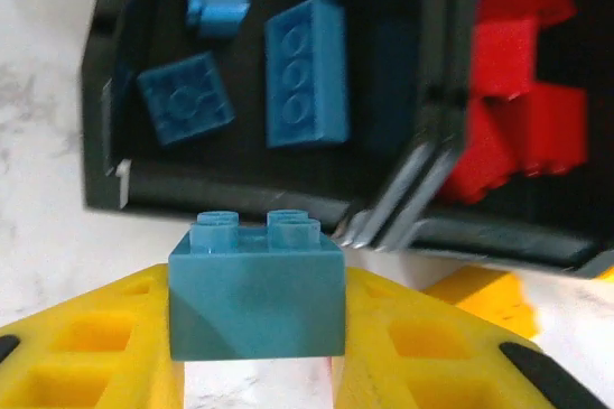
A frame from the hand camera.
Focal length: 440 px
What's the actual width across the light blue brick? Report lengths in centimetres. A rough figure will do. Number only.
3
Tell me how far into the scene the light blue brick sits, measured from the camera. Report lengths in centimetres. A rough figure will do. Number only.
8
